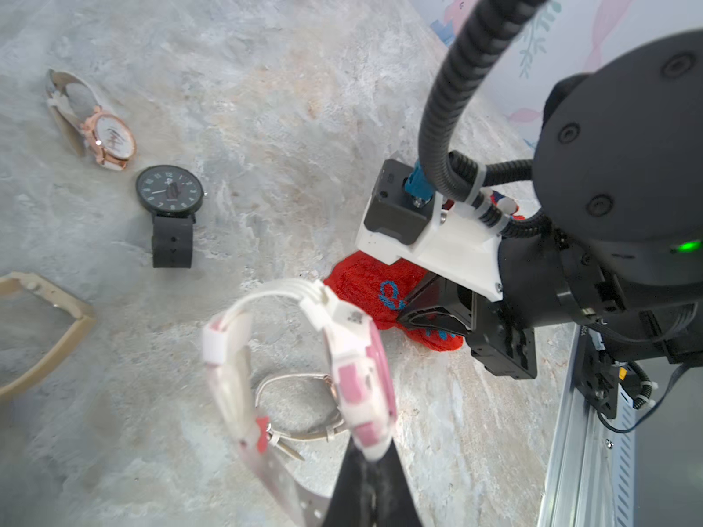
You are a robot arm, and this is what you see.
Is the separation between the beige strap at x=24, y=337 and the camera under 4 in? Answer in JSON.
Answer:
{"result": false}
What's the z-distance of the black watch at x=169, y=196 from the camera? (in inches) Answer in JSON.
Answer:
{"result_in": 8.5}
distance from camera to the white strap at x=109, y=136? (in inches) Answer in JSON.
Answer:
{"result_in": 8.2}
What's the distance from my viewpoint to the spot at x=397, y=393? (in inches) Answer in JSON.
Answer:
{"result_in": 9.6}
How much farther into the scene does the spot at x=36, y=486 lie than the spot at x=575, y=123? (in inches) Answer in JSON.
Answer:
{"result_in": 2.2}
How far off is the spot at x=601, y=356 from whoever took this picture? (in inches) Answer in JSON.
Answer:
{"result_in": 14.6}
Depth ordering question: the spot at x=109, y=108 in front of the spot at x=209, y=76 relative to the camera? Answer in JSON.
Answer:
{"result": true}
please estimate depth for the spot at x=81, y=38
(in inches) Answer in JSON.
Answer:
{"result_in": 9.8}
